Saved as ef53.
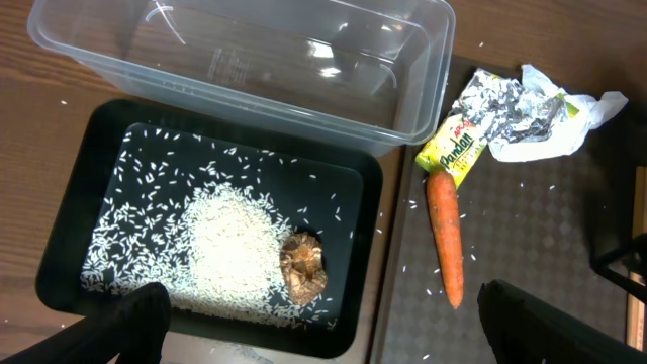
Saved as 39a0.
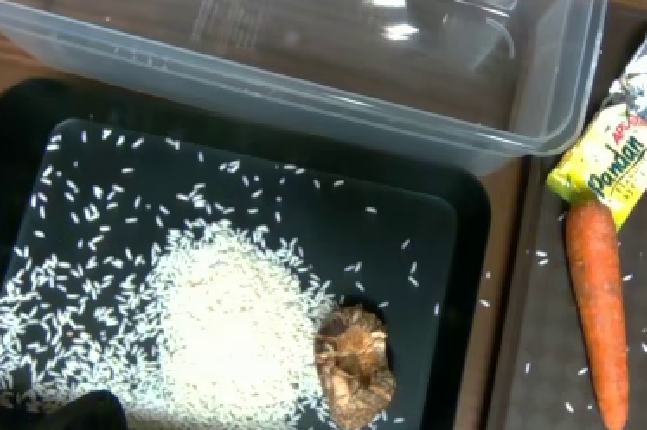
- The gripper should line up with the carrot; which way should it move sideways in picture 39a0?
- right
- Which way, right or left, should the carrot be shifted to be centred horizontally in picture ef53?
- left
